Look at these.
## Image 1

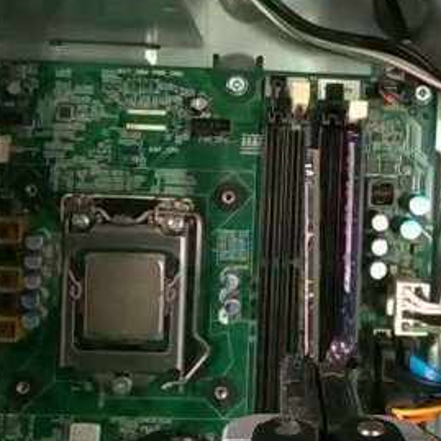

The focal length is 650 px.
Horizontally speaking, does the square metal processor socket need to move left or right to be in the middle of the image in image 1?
right
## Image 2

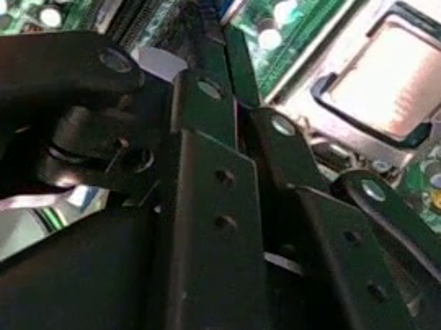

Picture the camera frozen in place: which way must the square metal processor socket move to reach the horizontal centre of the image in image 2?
left
